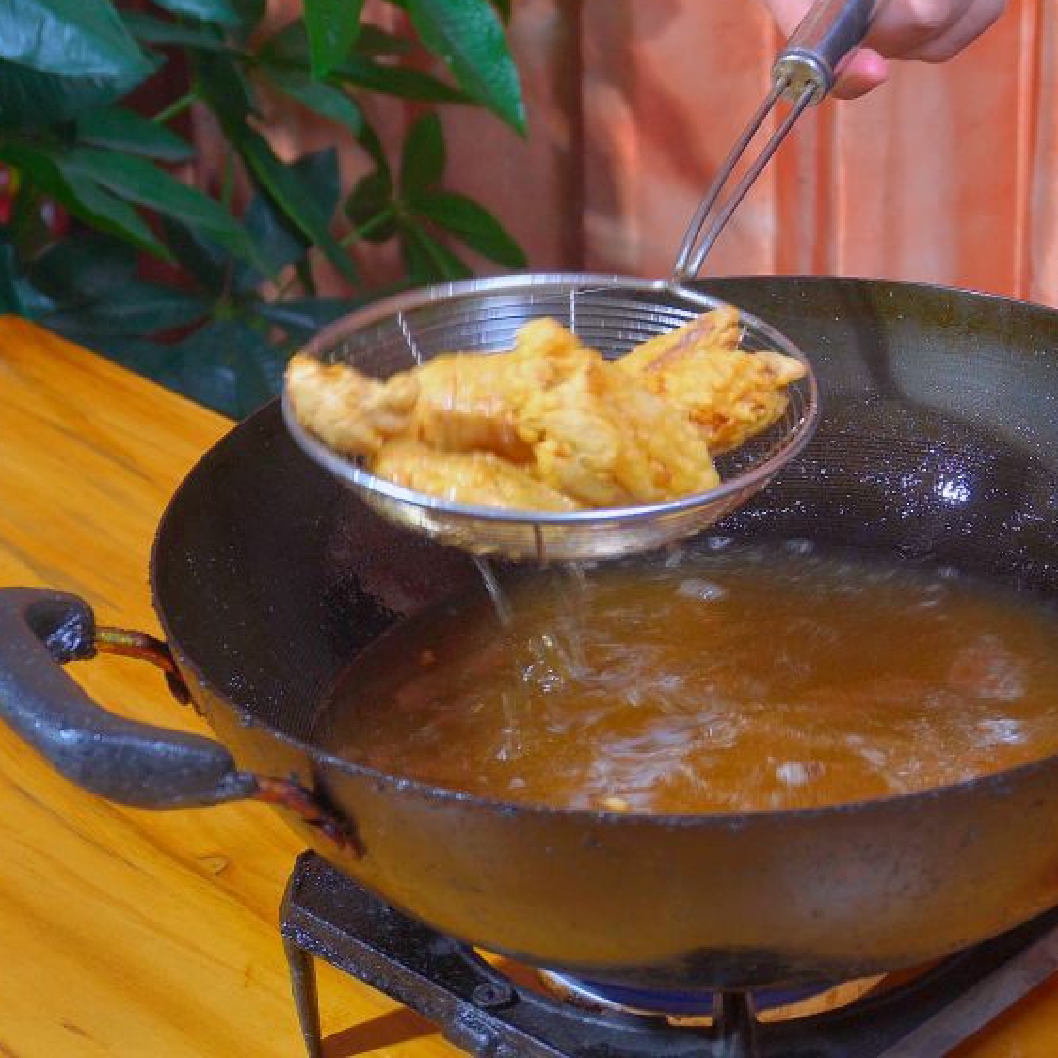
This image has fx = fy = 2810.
(1) Is it the case that point <479, 659> is closer to the camera than point <68, 31>?
1: No 2: Yes
Solution: 2
(2) How far is the skimmer mesh basket from me, looking through this camera?
1: 997 mm 2: 2095 mm
Solution: 1
(3) For this image, determine the depth of point <964, 895>.
1: 395 mm 2: 703 mm
Solution: 2
(4) Estimate how far the skimmer mesh basket located at <597, 328> lies from point <68, 31> in the physical scene.
1: 823 mm 2: 388 mm 3: 183 mm 4: 86 mm
Solution: 2
(5) Depth estimate for point <258, 851>, please.
1: 1698 mm 2: 3207 mm 3: 899 mm
Solution: 3
(6) Measure point <258, 851> to point <964, 895>, straight line.
1: 288 mm 2: 777 mm 3: 474 mm
Solution: 1
